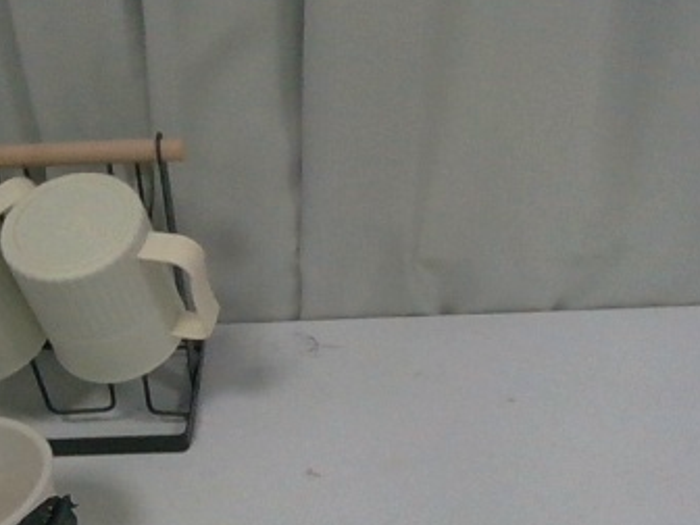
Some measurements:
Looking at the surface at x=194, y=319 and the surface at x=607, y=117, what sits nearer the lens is the surface at x=194, y=319.
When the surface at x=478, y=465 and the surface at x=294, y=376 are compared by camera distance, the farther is the surface at x=294, y=376.
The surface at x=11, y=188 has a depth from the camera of 44.0 cm.
